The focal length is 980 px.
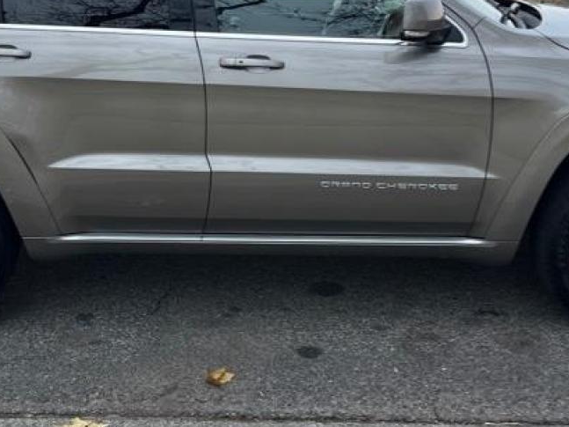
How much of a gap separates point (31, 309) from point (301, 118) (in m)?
1.60

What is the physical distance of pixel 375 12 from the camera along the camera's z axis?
405cm

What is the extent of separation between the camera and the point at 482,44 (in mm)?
3984

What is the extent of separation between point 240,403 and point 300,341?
582 millimetres

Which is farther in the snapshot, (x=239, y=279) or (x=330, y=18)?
(x=239, y=279)

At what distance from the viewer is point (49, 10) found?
13.2 ft

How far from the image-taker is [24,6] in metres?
4.02

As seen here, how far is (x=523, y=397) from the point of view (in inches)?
148

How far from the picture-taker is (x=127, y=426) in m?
3.55

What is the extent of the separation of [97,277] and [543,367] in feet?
7.21

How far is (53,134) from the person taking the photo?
13.1ft

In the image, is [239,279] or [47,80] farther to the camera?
[239,279]

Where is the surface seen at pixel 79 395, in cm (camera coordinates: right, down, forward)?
(-78, 69, 378)

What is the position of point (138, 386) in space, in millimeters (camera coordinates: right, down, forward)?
(-568, 667, 3845)

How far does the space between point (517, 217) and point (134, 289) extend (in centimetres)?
185

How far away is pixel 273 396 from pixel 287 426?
0.72 ft

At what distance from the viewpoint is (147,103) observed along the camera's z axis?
156 inches

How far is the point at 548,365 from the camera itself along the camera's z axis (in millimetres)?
4009

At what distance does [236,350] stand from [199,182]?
0.72 metres

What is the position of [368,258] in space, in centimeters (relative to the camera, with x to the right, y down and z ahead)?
(41, 22, 487)
